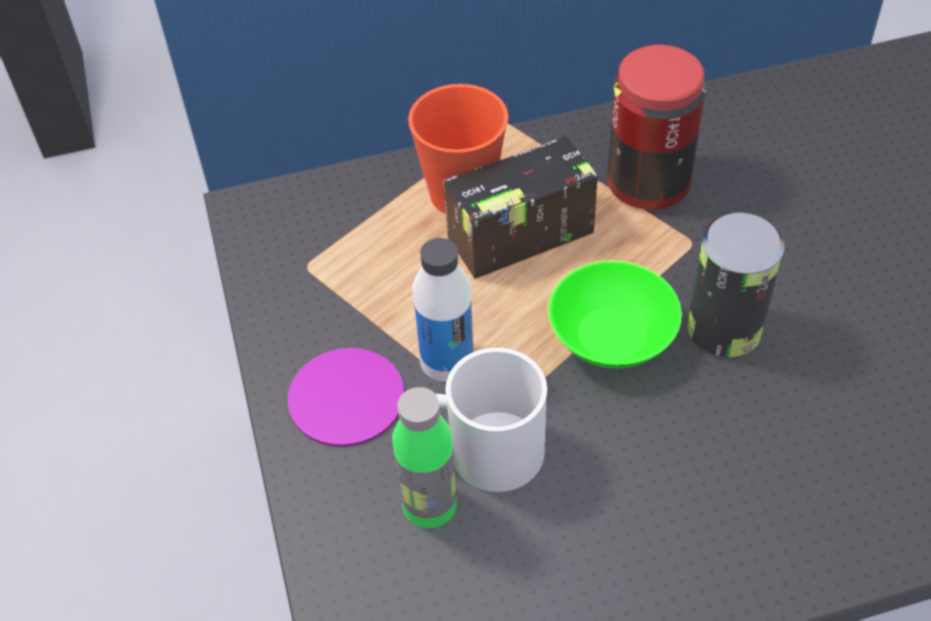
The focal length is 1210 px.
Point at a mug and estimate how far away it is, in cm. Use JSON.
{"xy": [497, 402], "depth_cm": 102.0}
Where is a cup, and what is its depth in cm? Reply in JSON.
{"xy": [456, 129], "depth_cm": 118.3}
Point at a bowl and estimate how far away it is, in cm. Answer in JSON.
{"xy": [614, 313], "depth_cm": 109.5}
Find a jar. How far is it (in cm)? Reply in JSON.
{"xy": [655, 126], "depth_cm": 108.7}
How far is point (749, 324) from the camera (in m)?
1.03
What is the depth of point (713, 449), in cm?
100.7
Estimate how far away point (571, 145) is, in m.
1.13
